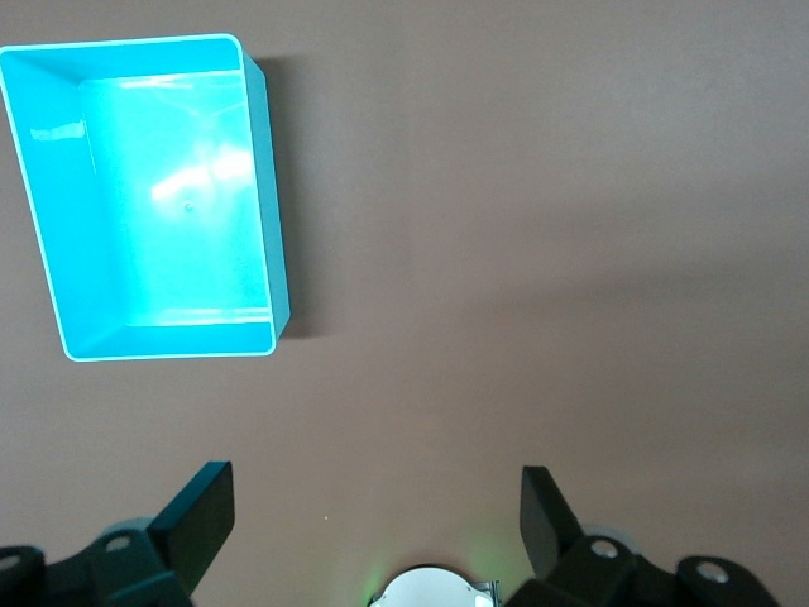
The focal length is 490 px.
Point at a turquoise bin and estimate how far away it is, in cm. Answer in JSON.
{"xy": [272, 190], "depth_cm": 58.0}
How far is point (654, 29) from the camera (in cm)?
54.0
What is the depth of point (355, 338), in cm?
63.9
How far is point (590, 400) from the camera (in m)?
0.652
